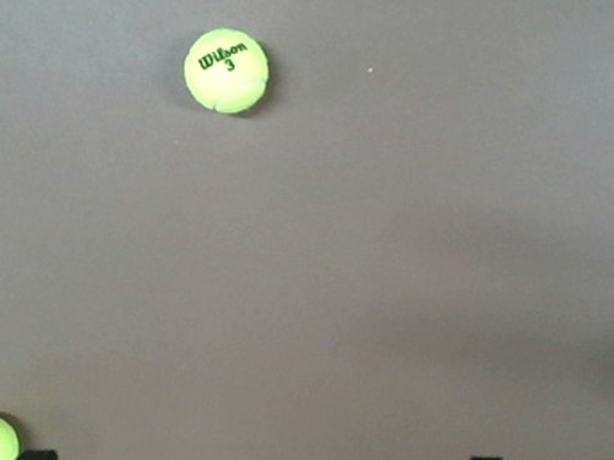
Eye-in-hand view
Question: Does a 6 in opening suffice to grasp the tennis ball @ (224, 65) across its width? Yes or no?
Answer: Yes.

Question: the depth at the tennis ball @ (224, 65)?
Answer: Approx. 21.9 in.

